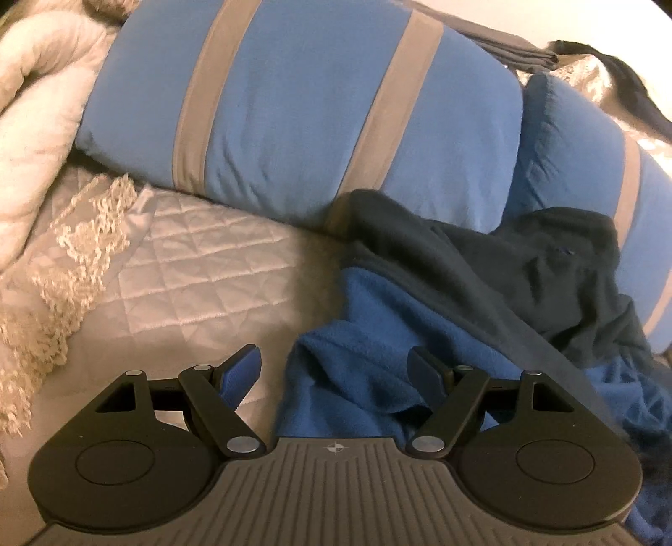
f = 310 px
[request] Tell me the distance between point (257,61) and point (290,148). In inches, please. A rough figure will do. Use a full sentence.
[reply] From point (257,61) to point (290,148) it is 4 inches.
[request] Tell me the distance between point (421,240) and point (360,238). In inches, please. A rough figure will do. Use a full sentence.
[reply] From point (421,240) to point (360,238) it is 2 inches.
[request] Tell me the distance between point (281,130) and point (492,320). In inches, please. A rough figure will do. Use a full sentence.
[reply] From point (281,130) to point (492,320) it is 11 inches.
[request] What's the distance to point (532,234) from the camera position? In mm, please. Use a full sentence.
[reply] In camera coordinates, point (532,234) has a depth of 324 millimeters.
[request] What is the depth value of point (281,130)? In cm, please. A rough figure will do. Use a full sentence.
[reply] Along the camera's viewing axis, point (281,130) is 30 centimeters out.
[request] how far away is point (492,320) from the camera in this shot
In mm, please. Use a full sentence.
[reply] Point (492,320) has a depth from the camera of 235 millimeters.
